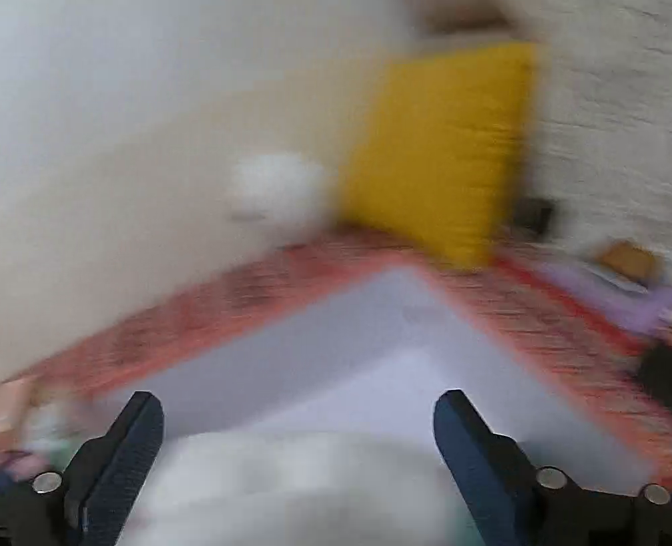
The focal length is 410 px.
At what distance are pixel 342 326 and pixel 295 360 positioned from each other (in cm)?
6.0

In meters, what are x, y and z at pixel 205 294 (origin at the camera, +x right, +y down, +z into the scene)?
(-0.241, 0.038, 0.733)

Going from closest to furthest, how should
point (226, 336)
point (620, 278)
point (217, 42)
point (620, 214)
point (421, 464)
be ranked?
1. point (421, 464)
2. point (226, 336)
3. point (620, 278)
4. point (620, 214)
5. point (217, 42)

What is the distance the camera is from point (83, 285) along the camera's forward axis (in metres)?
0.731

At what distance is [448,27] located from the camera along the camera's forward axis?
787mm

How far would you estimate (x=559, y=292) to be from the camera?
1.582ft

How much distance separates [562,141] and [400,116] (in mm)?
314

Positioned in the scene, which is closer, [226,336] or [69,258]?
[226,336]

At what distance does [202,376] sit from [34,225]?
56.7 cm

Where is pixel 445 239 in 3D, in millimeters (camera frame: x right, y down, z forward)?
(171, -53, 628)

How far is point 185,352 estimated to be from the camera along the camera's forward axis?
1.210ft

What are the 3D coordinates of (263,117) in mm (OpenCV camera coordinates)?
(-136, -306, 760)

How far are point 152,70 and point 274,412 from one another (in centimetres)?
63.4

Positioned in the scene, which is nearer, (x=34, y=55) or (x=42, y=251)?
(x=34, y=55)

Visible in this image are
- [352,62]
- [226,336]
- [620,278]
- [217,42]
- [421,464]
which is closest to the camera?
[421,464]

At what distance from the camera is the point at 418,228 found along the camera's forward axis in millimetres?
676

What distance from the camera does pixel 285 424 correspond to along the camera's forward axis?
41.5 cm

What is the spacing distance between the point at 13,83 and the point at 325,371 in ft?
2.488

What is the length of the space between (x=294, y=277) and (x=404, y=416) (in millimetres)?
357

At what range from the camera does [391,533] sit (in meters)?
0.280

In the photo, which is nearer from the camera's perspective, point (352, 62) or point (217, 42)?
point (217, 42)

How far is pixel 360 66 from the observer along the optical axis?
2.597 ft

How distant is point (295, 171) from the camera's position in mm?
736
